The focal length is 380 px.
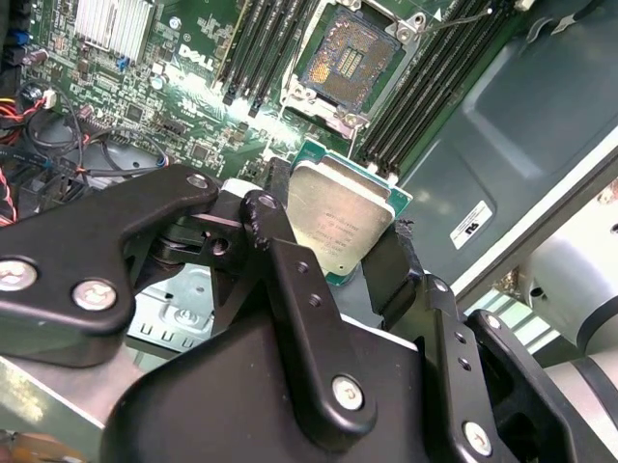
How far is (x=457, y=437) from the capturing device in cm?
6.6

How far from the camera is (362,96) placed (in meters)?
0.292

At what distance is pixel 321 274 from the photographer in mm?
88

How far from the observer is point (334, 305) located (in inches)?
3.18

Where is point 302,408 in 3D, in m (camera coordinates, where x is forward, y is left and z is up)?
(0.062, 0.001, -0.029)

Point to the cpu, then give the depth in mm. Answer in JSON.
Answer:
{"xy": [338, 227], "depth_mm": 151}

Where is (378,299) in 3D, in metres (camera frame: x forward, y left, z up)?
(0.141, -0.026, -0.026)

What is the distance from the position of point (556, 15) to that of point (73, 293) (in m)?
0.296

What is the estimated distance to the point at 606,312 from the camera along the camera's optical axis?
31.2 cm

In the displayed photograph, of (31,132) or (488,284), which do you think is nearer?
(488,284)

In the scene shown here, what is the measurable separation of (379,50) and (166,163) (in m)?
0.189

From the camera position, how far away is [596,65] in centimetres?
19.3

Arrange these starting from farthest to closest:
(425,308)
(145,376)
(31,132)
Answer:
(31,132), (425,308), (145,376)

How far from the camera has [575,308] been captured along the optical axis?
33.8 cm

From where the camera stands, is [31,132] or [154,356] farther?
[154,356]

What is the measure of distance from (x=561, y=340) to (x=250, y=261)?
53.0 cm

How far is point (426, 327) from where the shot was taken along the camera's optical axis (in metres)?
0.101

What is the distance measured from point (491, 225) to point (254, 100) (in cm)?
19.2
